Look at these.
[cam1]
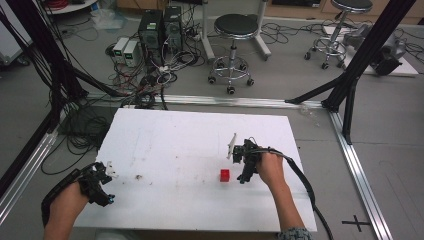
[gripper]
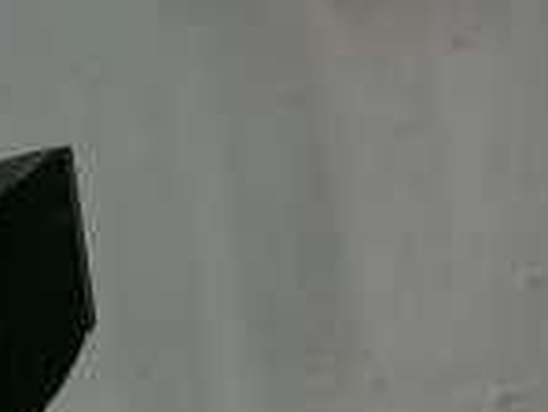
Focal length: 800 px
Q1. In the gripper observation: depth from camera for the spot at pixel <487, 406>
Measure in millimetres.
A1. About 166 mm

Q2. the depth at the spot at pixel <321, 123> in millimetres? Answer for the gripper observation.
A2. About 157 mm

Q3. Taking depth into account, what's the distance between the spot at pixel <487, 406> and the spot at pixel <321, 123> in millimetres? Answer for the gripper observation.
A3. About 69 mm

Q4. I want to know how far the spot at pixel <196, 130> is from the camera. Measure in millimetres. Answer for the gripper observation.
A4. About 160 mm

